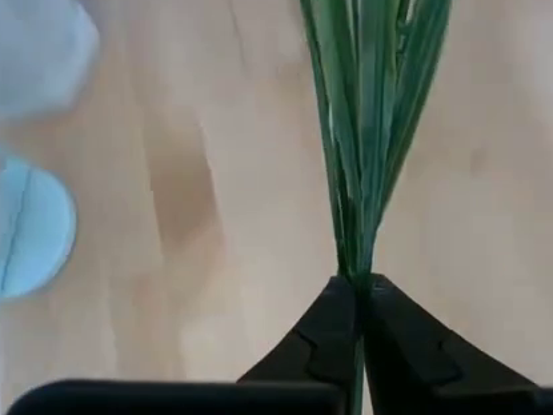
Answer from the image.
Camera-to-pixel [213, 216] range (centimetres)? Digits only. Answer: 32.7
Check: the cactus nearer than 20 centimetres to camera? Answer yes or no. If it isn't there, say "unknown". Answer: unknown
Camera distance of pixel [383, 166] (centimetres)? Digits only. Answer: 10.2
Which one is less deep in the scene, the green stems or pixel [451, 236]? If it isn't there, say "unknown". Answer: green stems
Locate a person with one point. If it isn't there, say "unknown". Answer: unknown
